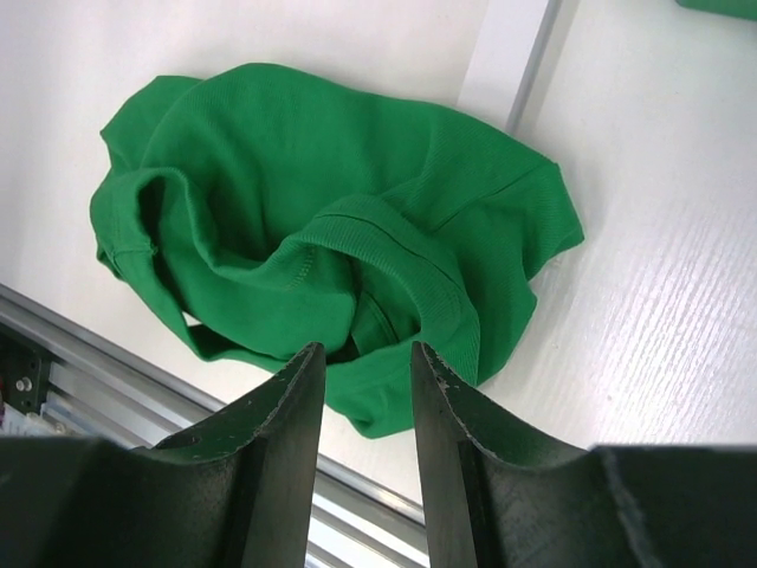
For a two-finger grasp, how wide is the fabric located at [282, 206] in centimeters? 18.1 centimetres
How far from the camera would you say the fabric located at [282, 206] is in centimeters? 28.3 centimetres
